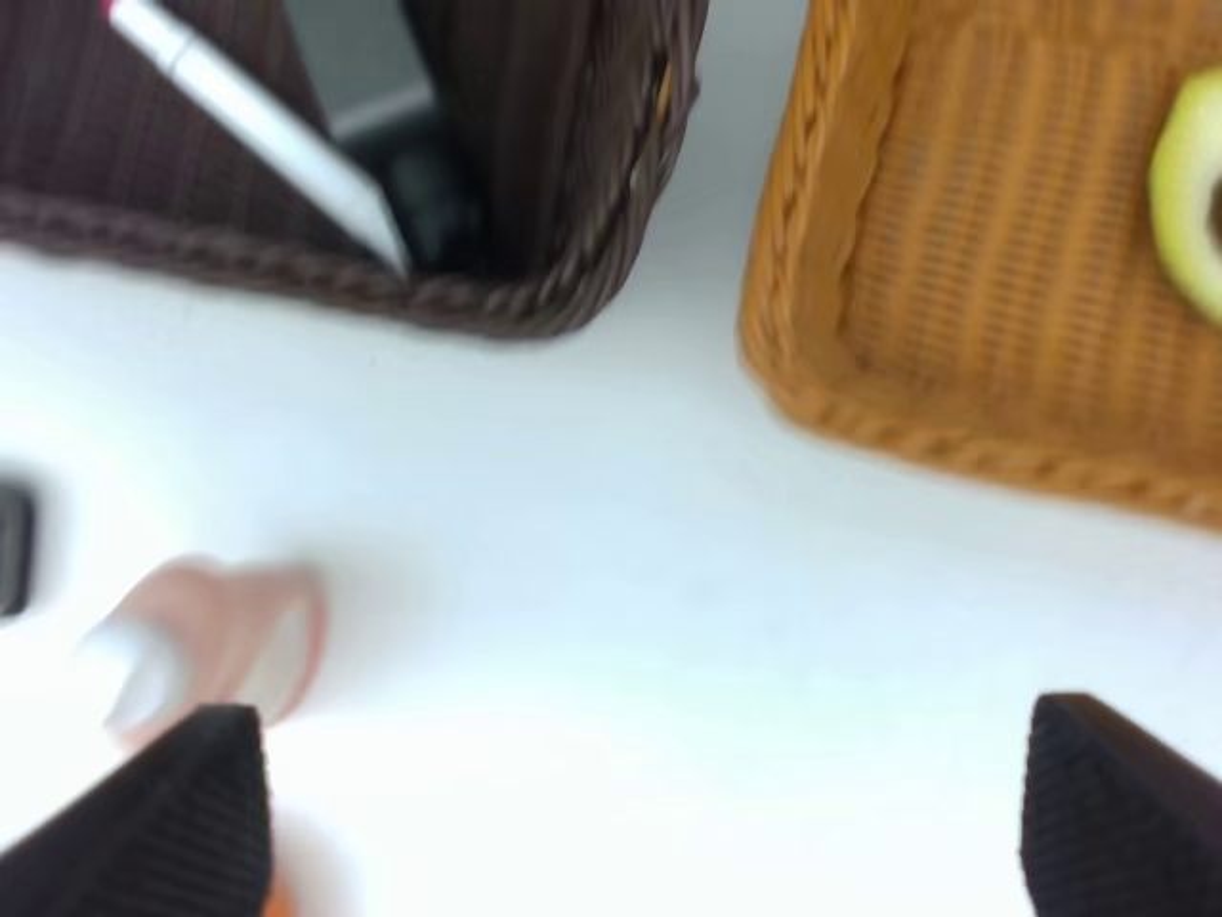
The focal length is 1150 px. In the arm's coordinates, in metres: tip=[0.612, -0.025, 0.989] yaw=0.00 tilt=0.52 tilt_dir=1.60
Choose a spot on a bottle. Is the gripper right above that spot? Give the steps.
Bottle: at (205, 631)
Going straight down, the gripper lands at: (633, 658)
Offset right in the image ≈ -0.110 m
Offset up in the image ≈ 0.012 m
Image right, in the arm's axes = (cos(yaw), sin(yaw)) = (cos(0.00), sin(0.00)) = (1.000, 0.000)
Image up, in the arm's axes = (-sin(yaw), cos(yaw)) = (0.000, 1.000)
Move = offset right · image right + offset up · image up = -0.110 · (1.000, 0.000) + 0.012 · (0.000, 1.000) = (-0.110, 0.012) m
New position = tip + move = (0.612, -0.025) + (-0.110, 0.012) = (0.502, -0.013) m
Length of the move = √((-0.110)² + 0.012²) = 0.111 m
Lined up (within 0.02 m)? 0.111 ≥ 0.02, so no
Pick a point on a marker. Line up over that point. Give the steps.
Marker: at (260, 123)
Going straight down, the gripper lands at: (633, 658)
Offset right in the image ≈ -0.121 m
Offset up in the image ≈ 0.177 m
Image right, in the arm's axes = (cos(yaw), sin(yaw)) = (cos(0.00), sin(0.00)) = (1.000, 0.000)
Image up, in the arm's axes = (-sin(yaw), cos(yaw)) = (0.000, 1.000)
Move = offset right · image right + offset up · image up = -0.121 · (1.000, 0.000) + 0.177 · (0.000, 1.000) = (-0.121, 0.177) m
New position = tip + move = (0.612, -0.025) + (-0.121, 0.177) = (0.491, 0.152) m
Length of the move = √((-0.121)² + 0.177²) = 0.214 m
Lined up already (within 0.02 m)? 0.214 ≥ 0.02, so no
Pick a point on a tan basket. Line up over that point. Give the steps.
Tan basket: at (961, 306)
Going straight down, the gripper lands at: (633, 658)
Offset right in the image ≈ 0.108 m
Offset up in the image ≈ 0.113 m
Image right, in the arm's axes = (cos(yaw), sin(yaw)) = (cos(0.00), sin(0.00)) = (1.000, 0.000)
Image up, in the arm's axes = (-sin(yaw), cos(yaw)) = (0.000, 1.000)
Move = offset right · image right + offset up · image up = 0.108 · (1.000, 0.000) + 0.113 · (0.000, 1.000) = (0.108, 0.113) m
New position = tip + move = (0.612, -0.025) + (0.108, 0.113) = (0.720, 0.088) m
Length of the move = √(0.108² + 0.113²) = 0.156 m
Lined up already (within 0.02 m)? 0.156 ≥ 0.02, so no
